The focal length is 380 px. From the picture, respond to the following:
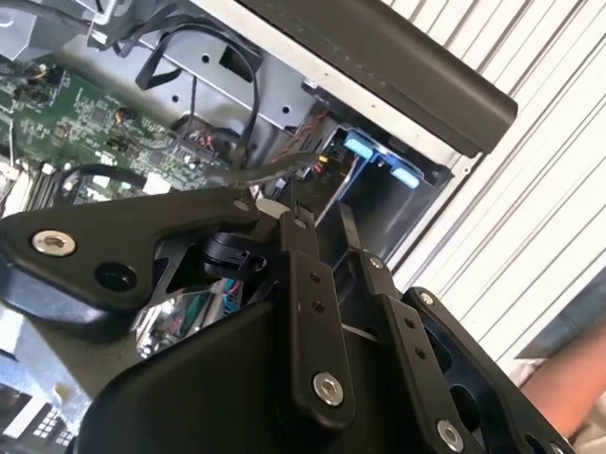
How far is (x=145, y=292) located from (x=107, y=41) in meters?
0.17

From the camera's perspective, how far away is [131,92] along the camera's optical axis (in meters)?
0.33

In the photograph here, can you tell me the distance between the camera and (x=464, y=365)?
0.10 meters

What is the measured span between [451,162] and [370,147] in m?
0.04

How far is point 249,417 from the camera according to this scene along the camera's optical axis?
6.1 cm

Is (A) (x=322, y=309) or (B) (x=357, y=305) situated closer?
(A) (x=322, y=309)

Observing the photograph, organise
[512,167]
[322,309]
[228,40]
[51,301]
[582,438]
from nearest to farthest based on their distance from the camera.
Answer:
[51,301]
[322,309]
[228,40]
[512,167]
[582,438]

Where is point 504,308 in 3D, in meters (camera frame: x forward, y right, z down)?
(0.438, 0.238, 0.097)

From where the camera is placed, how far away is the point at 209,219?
0.316 ft

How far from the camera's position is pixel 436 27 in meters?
0.33

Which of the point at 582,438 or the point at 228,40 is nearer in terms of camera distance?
the point at 228,40

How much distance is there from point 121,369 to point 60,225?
0.03 m

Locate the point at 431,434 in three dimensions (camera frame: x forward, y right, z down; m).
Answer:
(0.064, 0.022, 0.036)

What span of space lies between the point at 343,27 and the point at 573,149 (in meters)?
0.32

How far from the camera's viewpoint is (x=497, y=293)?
16.92 inches

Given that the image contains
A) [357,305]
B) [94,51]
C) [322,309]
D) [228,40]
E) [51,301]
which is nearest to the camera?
[51,301]

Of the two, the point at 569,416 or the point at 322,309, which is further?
the point at 569,416

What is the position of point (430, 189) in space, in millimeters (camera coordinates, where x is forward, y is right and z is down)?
(222, 76, -22)

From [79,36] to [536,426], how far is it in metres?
0.40

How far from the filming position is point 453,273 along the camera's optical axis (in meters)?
0.42

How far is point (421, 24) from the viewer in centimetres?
32.8

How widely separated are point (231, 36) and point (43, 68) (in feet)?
0.65

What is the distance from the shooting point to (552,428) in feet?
0.28
